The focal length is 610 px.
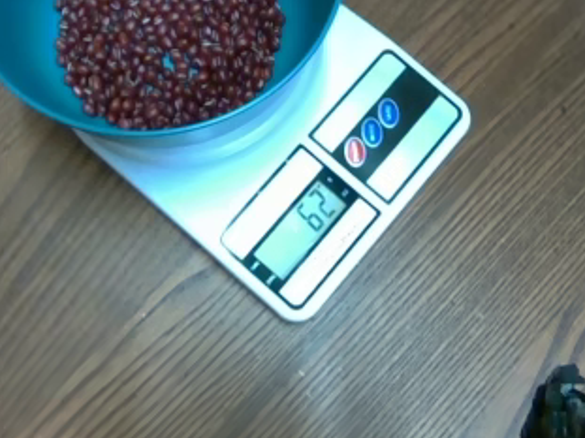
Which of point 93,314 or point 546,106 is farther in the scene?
point 546,106

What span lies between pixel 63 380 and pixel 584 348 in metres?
0.269

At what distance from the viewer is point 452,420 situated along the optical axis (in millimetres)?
316

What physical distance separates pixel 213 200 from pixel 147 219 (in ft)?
0.146

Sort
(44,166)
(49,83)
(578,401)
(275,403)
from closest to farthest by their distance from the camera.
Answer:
(578,401) → (49,83) → (275,403) → (44,166)

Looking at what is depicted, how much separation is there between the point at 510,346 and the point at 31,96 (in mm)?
262

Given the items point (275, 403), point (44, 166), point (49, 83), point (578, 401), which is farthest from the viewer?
point (44, 166)

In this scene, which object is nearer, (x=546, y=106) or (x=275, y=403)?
(x=275, y=403)

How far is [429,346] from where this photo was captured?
0.323 m

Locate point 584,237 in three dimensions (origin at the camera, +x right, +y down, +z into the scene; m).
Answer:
(0.155, 0.010, 0.339)

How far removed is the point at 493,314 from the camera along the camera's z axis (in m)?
0.328

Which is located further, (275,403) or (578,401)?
(275,403)

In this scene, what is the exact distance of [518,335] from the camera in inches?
12.85

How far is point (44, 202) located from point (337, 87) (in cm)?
17.3

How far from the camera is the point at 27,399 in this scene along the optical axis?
30.8cm

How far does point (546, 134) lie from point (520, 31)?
6.5 centimetres

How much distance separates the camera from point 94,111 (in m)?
0.292

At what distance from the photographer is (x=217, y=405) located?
312 mm

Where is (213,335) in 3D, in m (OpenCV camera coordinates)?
(-0.042, 0.061, 0.319)

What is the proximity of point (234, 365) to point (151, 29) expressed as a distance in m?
0.178

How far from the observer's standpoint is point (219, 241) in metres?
0.308

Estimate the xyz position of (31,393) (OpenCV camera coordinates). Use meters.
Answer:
(-0.135, 0.090, 0.309)

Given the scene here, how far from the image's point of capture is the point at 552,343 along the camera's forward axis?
32.6cm
